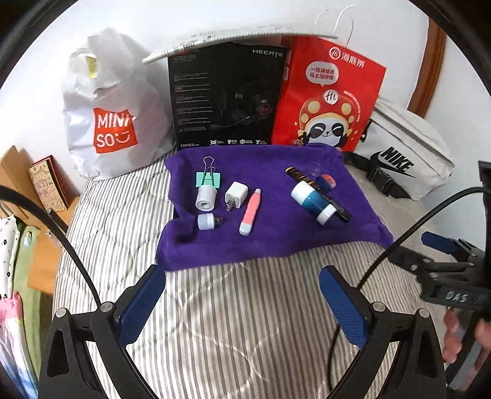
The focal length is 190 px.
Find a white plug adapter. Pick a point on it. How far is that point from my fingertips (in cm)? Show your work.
Where the fingertips would meet: at (242, 262), depth ≈ 13.1 cm
White plug adapter: at (235, 194), depth ≈ 28.4 cm
Ahead = object depth - fingertip depth = 28.4 - 13.1 = 15.3 cm
Right of the fingertips ≈ -1.0 cm
Down from the fingertips ≈ -6.3 cm
Distance = √(ahead² + right² + down²) = √(15.3² + (-1.0)² + (-6.3)²) = 16.6 cm
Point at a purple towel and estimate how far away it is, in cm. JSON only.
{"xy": [276, 242], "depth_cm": 23.2}
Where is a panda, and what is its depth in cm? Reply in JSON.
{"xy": [328, 98], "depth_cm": 30.2}
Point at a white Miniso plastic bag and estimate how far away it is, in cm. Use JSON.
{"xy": [113, 107], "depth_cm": 19.6}
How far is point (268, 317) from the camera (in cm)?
21.0
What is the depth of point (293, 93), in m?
0.296
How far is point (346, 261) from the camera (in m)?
0.260
